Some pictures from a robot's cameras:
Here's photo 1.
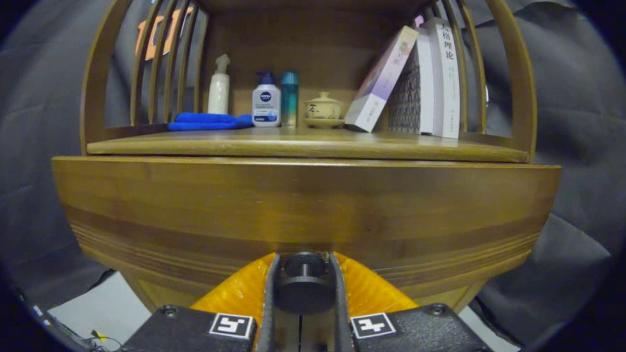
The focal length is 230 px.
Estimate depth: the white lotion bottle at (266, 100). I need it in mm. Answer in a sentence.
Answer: It's roughly 442 millimetres from the lens.
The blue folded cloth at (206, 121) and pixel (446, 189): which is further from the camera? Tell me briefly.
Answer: The blue folded cloth at (206, 121), I'd say.
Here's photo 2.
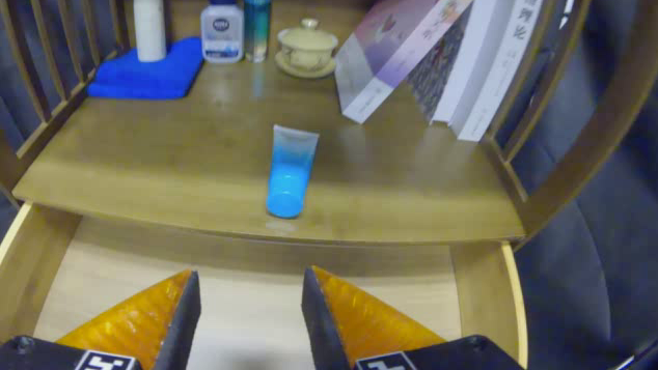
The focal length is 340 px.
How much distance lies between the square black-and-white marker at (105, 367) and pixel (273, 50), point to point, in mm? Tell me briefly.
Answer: Around 500 millimetres, point to point.
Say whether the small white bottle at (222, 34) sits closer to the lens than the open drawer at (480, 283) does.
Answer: no
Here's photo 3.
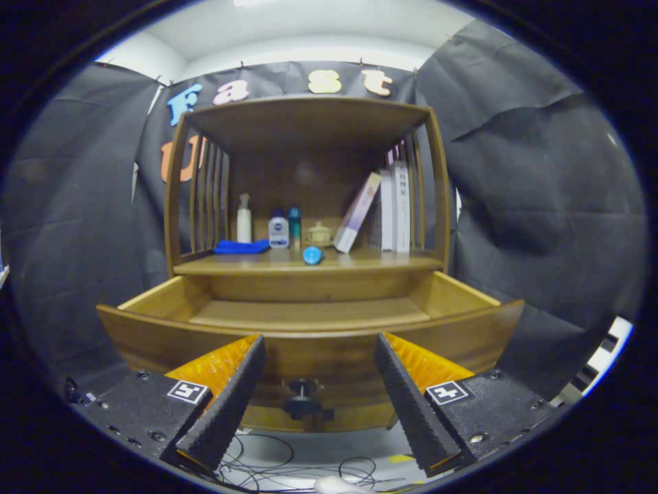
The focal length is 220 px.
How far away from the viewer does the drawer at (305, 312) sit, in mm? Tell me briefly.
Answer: Depth: 420 millimetres.
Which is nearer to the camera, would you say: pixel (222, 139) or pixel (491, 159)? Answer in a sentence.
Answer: Pixel (222, 139) is nearer the lens.
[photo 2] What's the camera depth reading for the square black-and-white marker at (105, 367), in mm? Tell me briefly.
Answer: 58 millimetres, roughly.
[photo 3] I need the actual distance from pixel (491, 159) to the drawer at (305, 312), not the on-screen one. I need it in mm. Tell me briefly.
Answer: Somewhere around 957 millimetres.
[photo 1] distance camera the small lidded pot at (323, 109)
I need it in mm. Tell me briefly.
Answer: Somewhere near 419 millimetres.
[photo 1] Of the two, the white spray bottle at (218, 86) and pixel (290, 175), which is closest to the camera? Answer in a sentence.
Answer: The closer one is pixel (290, 175).
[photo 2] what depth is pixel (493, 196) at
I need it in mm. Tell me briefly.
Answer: Roughly 336 millimetres.
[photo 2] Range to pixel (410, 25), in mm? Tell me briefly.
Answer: Maybe 299 millimetres.
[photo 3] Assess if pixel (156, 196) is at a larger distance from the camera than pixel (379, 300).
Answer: yes
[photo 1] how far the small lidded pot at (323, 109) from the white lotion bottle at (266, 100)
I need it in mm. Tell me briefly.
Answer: ~124 millimetres
